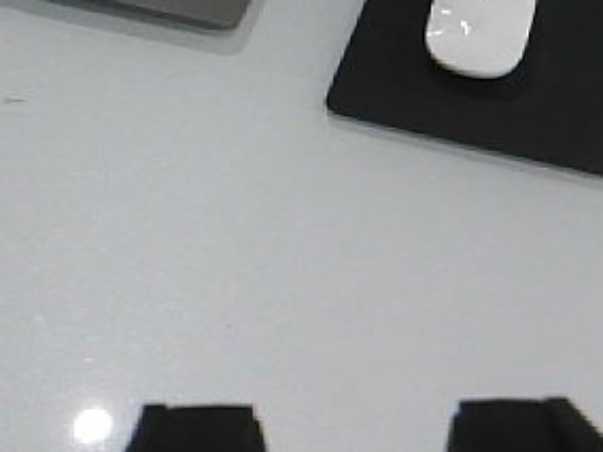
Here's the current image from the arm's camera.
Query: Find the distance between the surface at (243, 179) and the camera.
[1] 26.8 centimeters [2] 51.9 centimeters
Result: [2] 51.9 centimeters
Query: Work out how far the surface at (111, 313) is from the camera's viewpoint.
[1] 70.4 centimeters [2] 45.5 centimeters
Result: [2] 45.5 centimeters
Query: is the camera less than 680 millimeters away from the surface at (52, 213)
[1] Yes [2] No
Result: [1] Yes
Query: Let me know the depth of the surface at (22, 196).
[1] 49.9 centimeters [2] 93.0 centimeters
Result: [1] 49.9 centimeters
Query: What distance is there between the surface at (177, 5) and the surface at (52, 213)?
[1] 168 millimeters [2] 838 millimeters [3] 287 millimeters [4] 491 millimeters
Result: [1] 168 millimeters
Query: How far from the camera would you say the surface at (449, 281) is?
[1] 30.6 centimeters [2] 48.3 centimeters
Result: [2] 48.3 centimeters
